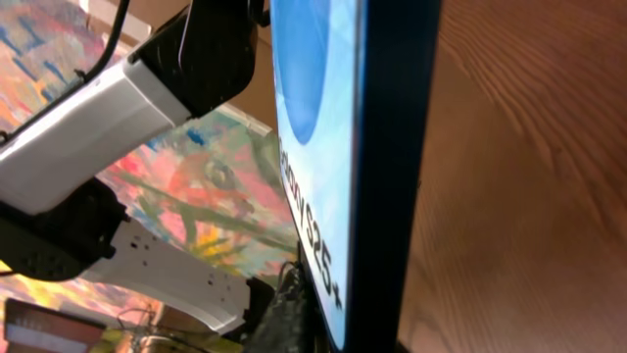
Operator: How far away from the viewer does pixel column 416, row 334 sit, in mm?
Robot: 383 mm
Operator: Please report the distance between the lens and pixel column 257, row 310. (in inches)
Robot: 17.1 in
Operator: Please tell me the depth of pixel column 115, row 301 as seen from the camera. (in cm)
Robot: 139.0 cm
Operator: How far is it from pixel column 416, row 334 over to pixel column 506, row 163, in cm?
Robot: 23.6 cm
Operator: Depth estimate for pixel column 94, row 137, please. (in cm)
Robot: 23.2 cm
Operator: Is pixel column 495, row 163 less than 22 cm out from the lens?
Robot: no
